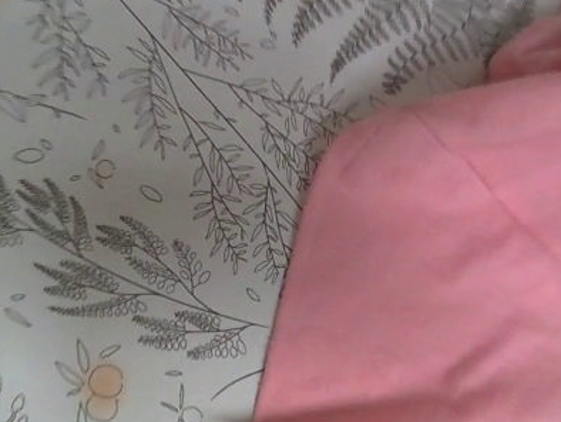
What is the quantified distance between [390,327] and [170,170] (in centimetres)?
9.4

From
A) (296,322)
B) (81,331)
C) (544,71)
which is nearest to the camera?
(81,331)

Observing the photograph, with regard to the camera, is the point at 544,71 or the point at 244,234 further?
the point at 544,71

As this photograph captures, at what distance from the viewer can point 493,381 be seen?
0.204 metres

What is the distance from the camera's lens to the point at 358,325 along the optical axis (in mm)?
193

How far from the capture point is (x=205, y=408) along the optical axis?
0.173 m

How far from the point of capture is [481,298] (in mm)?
209

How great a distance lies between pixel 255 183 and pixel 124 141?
1.80 inches

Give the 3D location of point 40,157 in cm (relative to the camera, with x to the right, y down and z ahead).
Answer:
(-7.6, -1.7, 17.2)

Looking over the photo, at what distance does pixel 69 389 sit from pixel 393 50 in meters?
0.166

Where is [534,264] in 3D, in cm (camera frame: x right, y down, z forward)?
(9.7, 2.1, 21.8)

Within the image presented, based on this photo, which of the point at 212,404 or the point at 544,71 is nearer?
the point at 212,404

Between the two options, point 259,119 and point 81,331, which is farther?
point 259,119

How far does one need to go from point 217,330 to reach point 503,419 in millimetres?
112

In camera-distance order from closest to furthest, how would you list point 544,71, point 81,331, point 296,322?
point 81,331 < point 296,322 < point 544,71

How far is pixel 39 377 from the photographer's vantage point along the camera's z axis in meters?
0.160

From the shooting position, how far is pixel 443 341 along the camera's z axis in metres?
0.201

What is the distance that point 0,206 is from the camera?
6.52 inches

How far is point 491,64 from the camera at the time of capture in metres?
0.227

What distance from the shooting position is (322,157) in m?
0.200

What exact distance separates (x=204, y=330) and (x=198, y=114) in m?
0.072

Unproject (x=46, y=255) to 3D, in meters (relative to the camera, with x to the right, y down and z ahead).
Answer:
(-0.073, 0.014, 0.167)

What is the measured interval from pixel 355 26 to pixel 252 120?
55 mm
